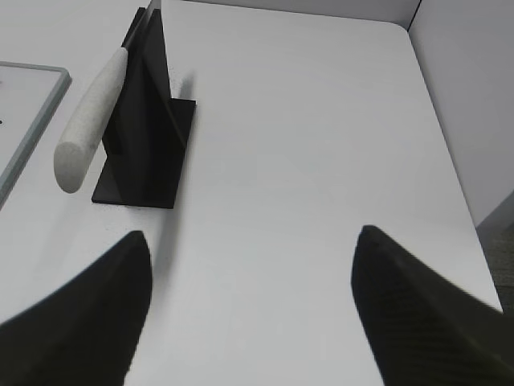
Give the lateral move that would center the gripper on the stand @ (148, 137). (in inches) No need to be exact. Say it as you would aloud. Answer: four inches to the left
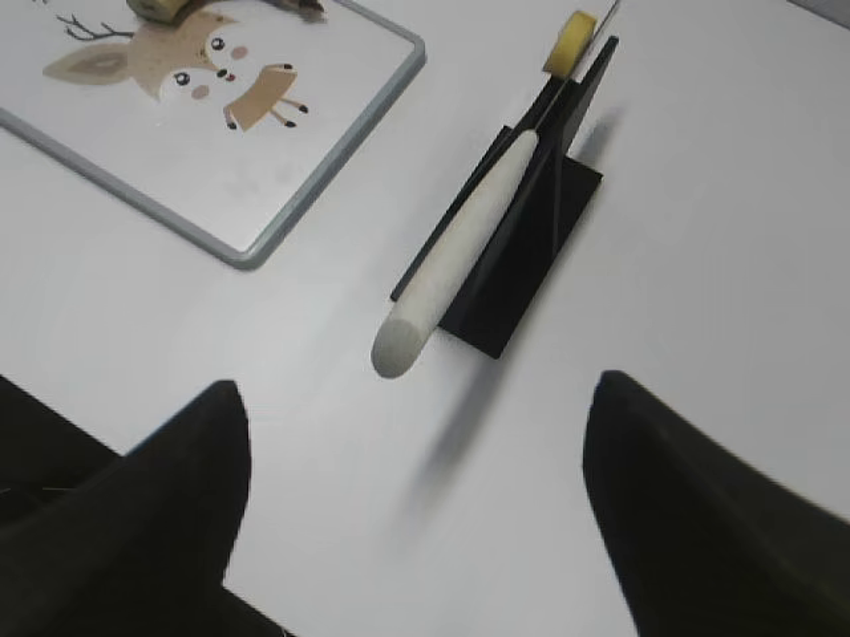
Give the lateral move that would center the gripper on the slice @ (574, 40). (in inches) No need to be exact. Say it as you would aloud. Answer: three inches to the right
